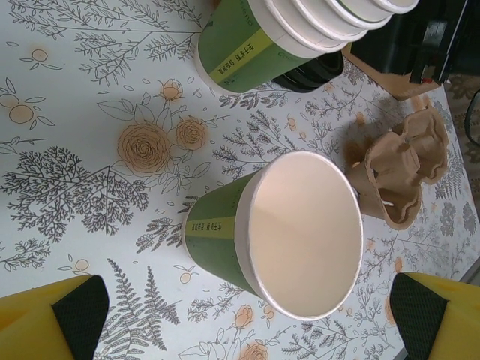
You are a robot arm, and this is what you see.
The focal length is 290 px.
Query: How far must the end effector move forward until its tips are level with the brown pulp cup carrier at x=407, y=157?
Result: About 27.0 centimetres
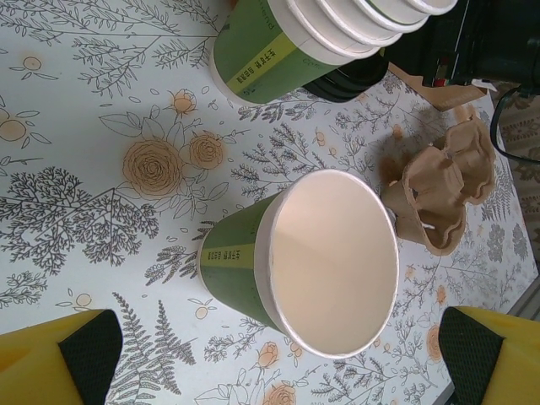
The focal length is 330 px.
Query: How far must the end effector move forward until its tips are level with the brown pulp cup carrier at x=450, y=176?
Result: About 27.3 centimetres
